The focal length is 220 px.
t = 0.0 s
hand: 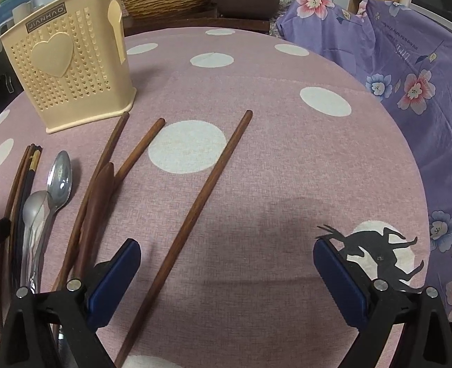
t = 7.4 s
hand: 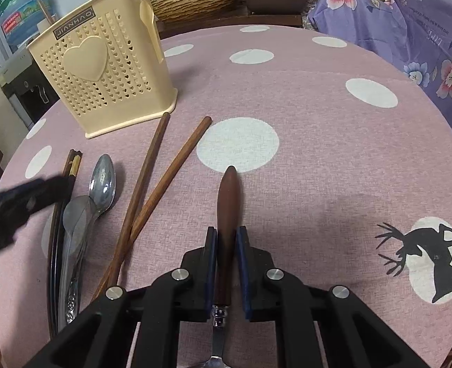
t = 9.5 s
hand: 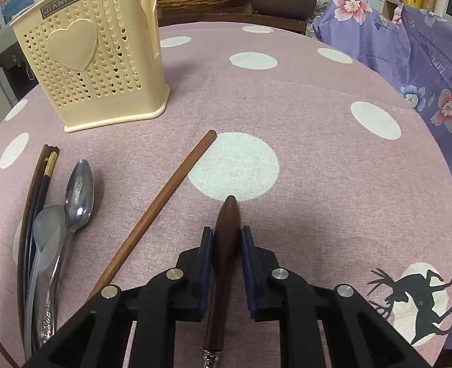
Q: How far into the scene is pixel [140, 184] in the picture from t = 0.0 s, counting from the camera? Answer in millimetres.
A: The z-distance from the camera to pixel [140, 184] in the picture from t = 0.0 s is 164 millimetres.
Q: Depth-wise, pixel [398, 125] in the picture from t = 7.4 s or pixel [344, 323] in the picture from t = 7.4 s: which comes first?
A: Weighing pixel [398, 125] in the picture from t = 7.4 s against pixel [344, 323] in the picture from t = 7.4 s for camera distance, the nearer is pixel [344, 323] in the picture from t = 7.4 s.
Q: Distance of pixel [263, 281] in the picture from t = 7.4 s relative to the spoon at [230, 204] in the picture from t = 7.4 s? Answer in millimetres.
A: In the real scene, the spoon at [230, 204] in the picture from t = 7.4 s and pixel [263, 281] in the picture from t = 7.4 s are separated by 70 millimetres, point to point.
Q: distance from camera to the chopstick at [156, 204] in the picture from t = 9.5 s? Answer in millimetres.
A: The distance from the camera to the chopstick at [156, 204] in the picture from t = 9.5 s is 141 millimetres.
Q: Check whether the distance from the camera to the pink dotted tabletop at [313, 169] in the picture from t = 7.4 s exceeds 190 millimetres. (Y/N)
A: N.
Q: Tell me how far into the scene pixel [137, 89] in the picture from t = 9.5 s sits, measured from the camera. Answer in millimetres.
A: The camera sees pixel [137, 89] in the picture from t = 9.5 s at a depth of 176 millimetres.
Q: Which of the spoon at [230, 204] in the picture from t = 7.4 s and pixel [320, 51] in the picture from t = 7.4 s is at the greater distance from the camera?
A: Between the spoon at [230, 204] in the picture from t = 7.4 s and pixel [320, 51] in the picture from t = 7.4 s, the one lying at greater depth is pixel [320, 51] in the picture from t = 7.4 s.
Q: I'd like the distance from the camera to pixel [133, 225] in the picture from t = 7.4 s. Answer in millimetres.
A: From the lens, pixel [133, 225] in the picture from t = 7.4 s is about 148 millimetres away.
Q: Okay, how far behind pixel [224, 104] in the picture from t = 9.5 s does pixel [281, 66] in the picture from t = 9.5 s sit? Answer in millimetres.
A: From the viewpoint, pixel [281, 66] in the picture from t = 9.5 s is farther than pixel [224, 104] in the picture from t = 9.5 s by approximately 56 millimetres.
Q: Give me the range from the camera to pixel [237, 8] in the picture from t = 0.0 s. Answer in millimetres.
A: Along the camera's viewing axis, pixel [237, 8] in the picture from t = 0.0 s is 513 millimetres out.
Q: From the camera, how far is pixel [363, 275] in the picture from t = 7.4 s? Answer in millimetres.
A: The camera sees pixel [363, 275] in the picture from t = 7.4 s at a depth of 101 millimetres.
